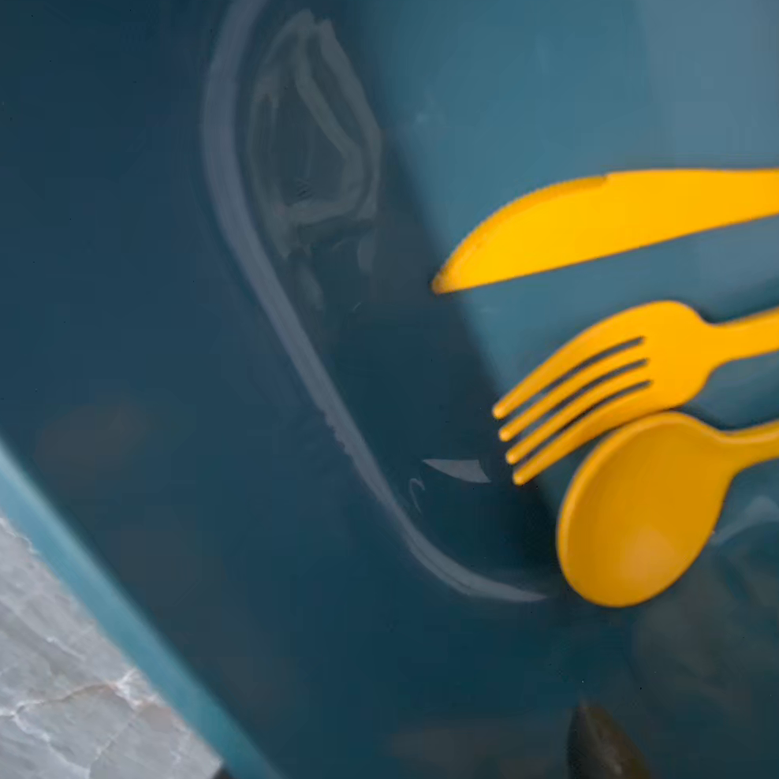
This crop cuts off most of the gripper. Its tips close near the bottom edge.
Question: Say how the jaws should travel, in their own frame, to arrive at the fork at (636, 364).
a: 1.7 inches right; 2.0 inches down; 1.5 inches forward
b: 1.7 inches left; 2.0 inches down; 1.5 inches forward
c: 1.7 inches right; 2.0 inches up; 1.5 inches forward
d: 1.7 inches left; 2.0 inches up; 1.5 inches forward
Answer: c

